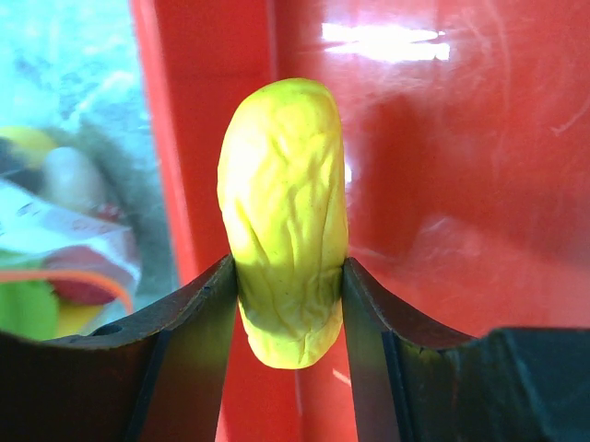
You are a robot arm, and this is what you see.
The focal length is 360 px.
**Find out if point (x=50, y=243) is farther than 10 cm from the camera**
Yes.

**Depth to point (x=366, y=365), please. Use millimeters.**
86 mm.

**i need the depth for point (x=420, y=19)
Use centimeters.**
15.8 cm.

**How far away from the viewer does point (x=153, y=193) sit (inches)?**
11.5 in.

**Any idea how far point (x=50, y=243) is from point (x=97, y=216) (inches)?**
1.6 in.

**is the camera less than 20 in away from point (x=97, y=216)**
Yes.

